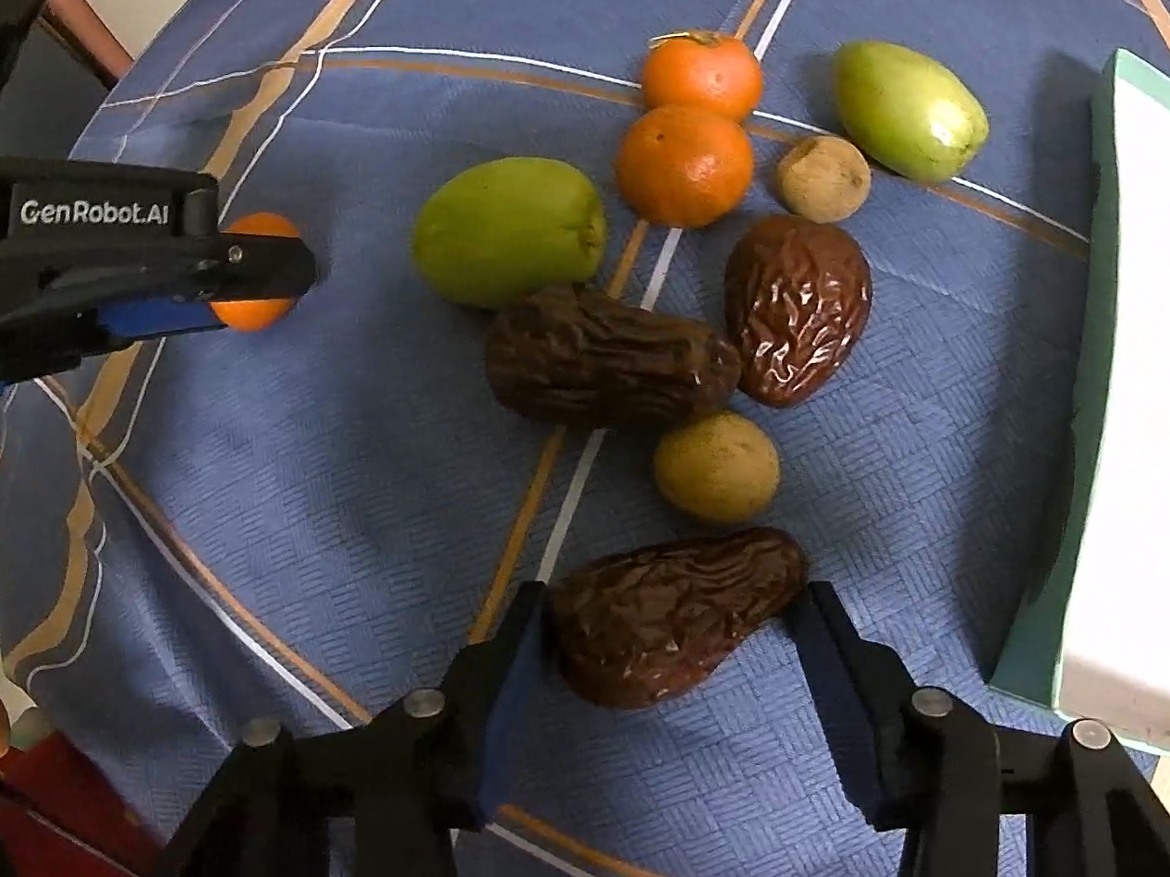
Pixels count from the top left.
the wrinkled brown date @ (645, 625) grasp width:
29 millimetres
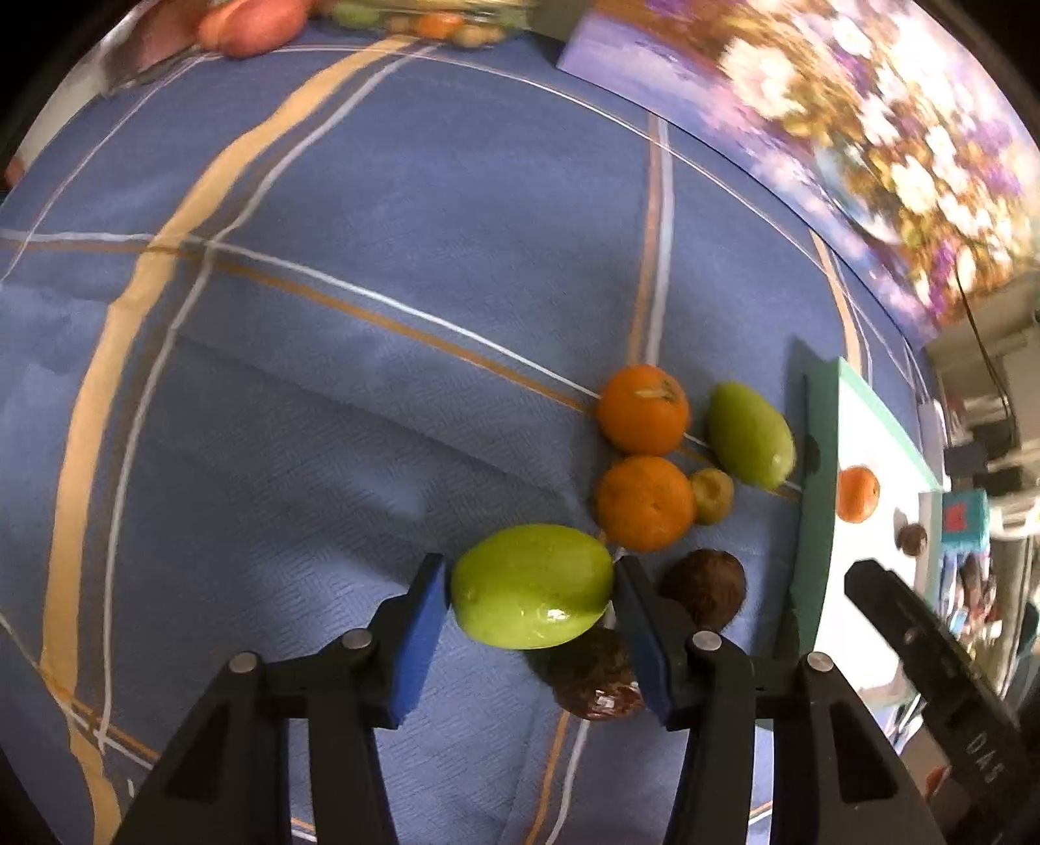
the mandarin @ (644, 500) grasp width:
34 millimetres
